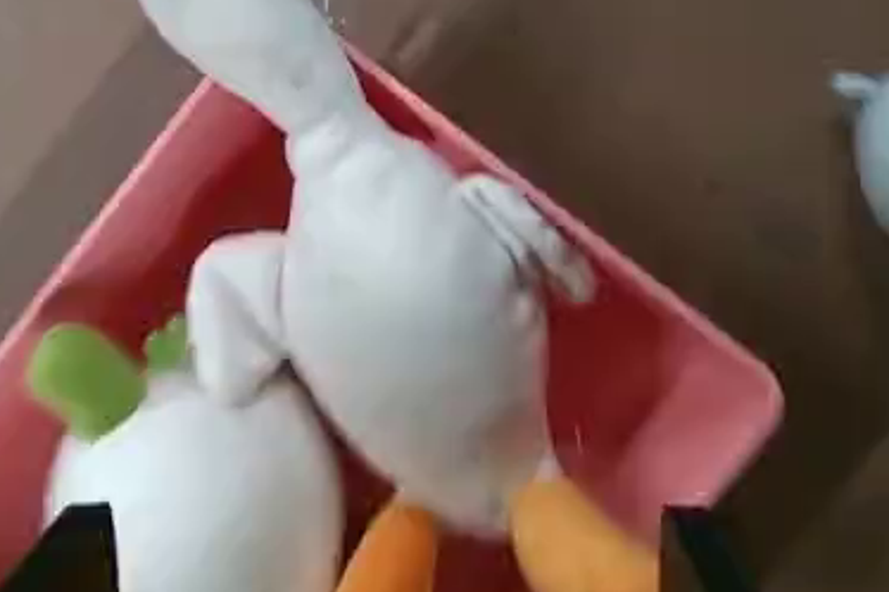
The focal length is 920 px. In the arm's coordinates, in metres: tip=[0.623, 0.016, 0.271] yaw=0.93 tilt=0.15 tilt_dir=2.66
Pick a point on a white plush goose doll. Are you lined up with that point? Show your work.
White plush goose doll: pixel (374, 293)
Spot straight below the gripper: (435, 360)
Offset right in the image ≈ -0.021 m
Offset up in the image ≈ 0.024 m
Image right, in the arm's axes = (cos(yaw), sin(yaw)) = (cos(0.93), sin(0.93)) = (0.598, 0.802)
Image up, in the arm's axes = (-sin(yaw), cos(yaw)) = (-0.802, 0.598)
Move = offset right * image right + offset up * image up = -0.021 * (0.598, 0.802) + 0.024 * (-0.802, 0.598) = (-0.032, -0.002) m
Goal = tip + move = (0.623, 0.016) + (-0.032, -0.002) = (0.591, 0.014) m
Distance to move = sqrt((-0.032)^2 + (-0.002)^2) = 0.032 m
Lined up (within 0.02 m)? 0.032 >= 0.02, so no
